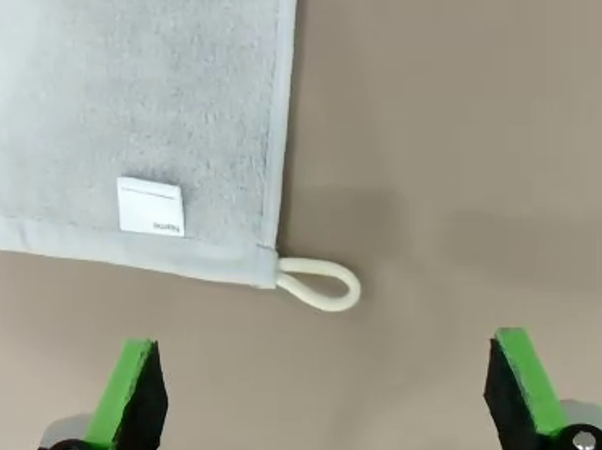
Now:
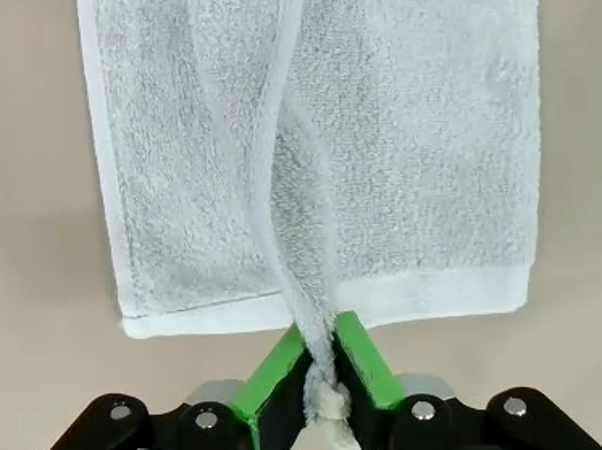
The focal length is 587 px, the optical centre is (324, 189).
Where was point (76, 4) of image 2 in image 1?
out of view
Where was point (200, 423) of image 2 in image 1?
on the gripper
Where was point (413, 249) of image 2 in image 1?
[65, 168]
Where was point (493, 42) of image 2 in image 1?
out of view
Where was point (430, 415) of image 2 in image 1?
on the gripper
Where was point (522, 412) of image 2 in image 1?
on the gripper
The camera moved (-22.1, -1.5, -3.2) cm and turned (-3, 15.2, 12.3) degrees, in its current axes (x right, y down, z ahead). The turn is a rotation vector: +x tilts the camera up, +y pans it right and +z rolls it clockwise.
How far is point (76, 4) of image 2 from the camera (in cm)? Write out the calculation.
In image 1: out of view, so can't triangulate
Estimated depth ≈ 19.4 cm
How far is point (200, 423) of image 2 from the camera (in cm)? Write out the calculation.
In image 1: it moves with the camera, so can't triangulate
Estimated depth ≈ 10.3 cm
